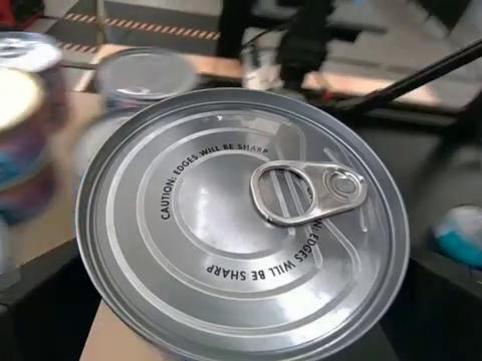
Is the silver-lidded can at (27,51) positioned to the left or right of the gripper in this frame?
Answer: left
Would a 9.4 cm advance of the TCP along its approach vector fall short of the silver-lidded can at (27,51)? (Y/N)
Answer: Y
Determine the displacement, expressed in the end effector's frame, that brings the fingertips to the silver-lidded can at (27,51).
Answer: left 16.4 cm, up 6.8 cm, forward 20.6 cm
